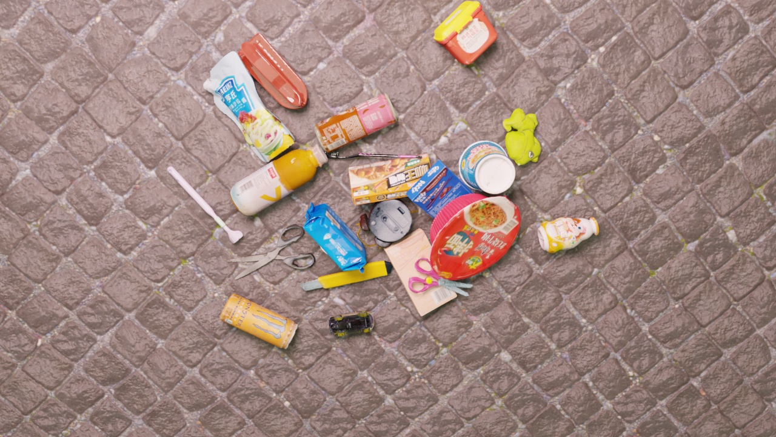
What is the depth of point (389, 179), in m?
1.024
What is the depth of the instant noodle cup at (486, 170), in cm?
101.7
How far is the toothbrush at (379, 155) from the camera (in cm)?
104.5
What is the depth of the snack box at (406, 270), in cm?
109.9
